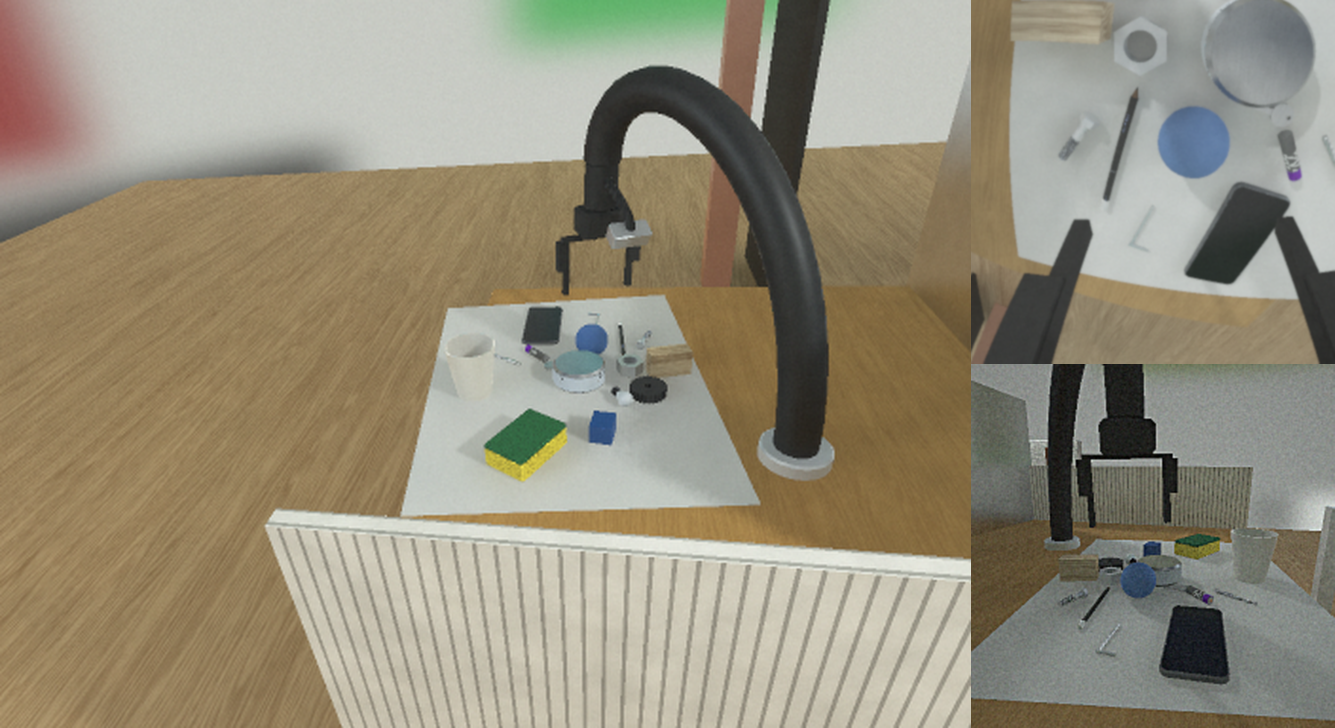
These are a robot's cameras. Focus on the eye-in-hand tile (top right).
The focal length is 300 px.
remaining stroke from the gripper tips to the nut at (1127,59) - 9.6 centimetres.
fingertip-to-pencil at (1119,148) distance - 12.4 centimetres.
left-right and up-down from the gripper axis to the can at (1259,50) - Right: 5.3 centimetres, up: 8.3 centimetres.
